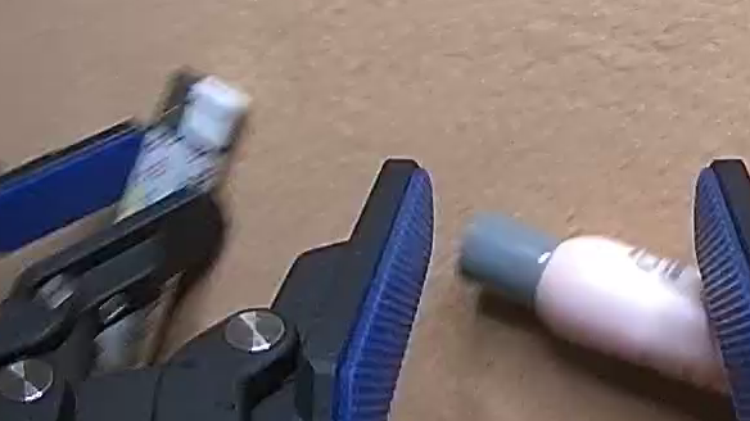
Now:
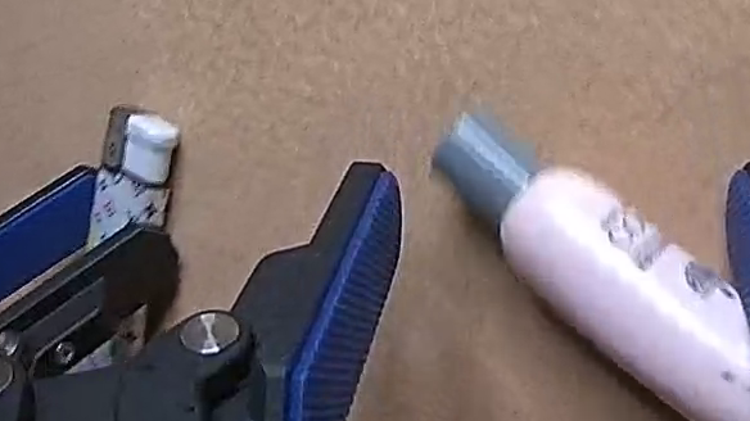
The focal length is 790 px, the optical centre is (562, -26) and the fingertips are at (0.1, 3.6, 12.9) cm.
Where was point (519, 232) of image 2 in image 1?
[552, 284]
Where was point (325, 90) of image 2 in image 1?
[367, 134]
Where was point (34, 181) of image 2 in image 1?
[73, 134]
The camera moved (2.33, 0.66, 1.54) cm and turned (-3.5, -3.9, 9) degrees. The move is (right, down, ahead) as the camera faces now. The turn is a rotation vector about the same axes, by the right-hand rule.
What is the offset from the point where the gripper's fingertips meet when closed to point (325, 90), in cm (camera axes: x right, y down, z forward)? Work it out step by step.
In image 1: (367, 134)
Lens distortion: small
With the camera's turn undone = (367, 134) rotated by (3.5, 3.9, -9) degrees = (448, 106)
Shift in x = 448 - 325 = 123 px
Pixels from centre = 448 - 562 = -114 px
Depth = (focal length * move right - pixels from centre * move ahead) / shift = (790 * 2.33 - (-114) * 1.54) / 123 = (1840.7 - (-175.56)) / 123 = 2016.26 / 123 = 16.4 cm
Right of the camera ~ -5.1 cm
Down from the camera ~ 2.5 cm
Offset = (right, down, depth) - fingertips = (-5.1, 2.5, 16.4) - (0.1, 3.6, 12.9) = (-5.2, -1.1, 3.5) cm
If I closed now, would that point be between the fingertips? no
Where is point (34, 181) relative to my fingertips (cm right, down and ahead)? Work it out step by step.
In image 1: (73, 134)
Lens distortion: too large to triangulate
Depth by eye ~ 19.6 cm
Right of the camera ~ -16.2 cm
Down from the camera ~ 6.4 cm
Offset = (right, down, depth) - fingertips = (-16.2, 6.4, 19.6) - (0.1, 3.6, 12.9) = (-16.3, 2.8, 6.7) cm
If I closed now, would that point be between the fingertips? no
